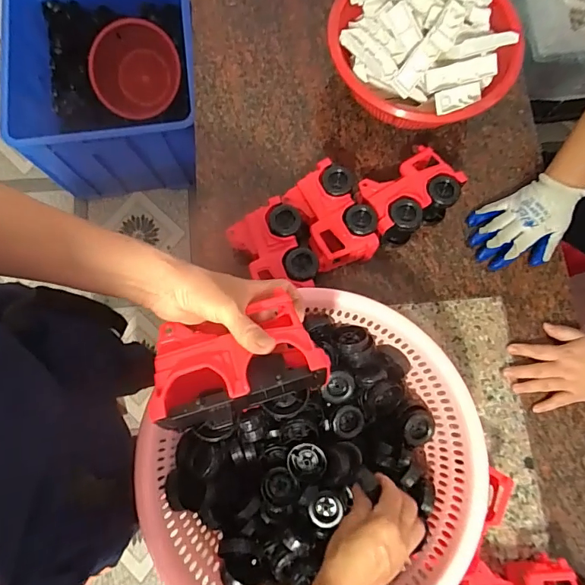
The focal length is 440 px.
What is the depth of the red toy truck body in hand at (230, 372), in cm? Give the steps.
Endpoints: (148, 413), (329, 358)
True span: about 17.3 cm
Span in pixels = sqrt((329 - 148)^2 + (413 - 358)^2) = 189 px
Distance from the camera = focal length * true span / span in pixels = 440 * 17.3 / 189 = 40.3 cm
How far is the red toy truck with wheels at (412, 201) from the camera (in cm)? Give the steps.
Endpoints: (377, 231), (467, 177)
True span: about 16.2 cm
Span in pixels = sqrt((467 - 377)^2 + (231 - 177)^2) = 105 px
Distance from the camera = focal length * true span / span in pixels = 440 * 16.2 / 105 = 67.9 cm
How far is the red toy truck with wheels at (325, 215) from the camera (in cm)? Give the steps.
Endpoints: (319, 161), (369, 259)
True span: about 16.6 cm
Span in pixels = sqrt((369 - 319)^2 + (259 - 161)^2) = 110 px
Distance from the camera = focal length * true span / span in pixels = 440 * 16.6 / 110 = 66.4 cm
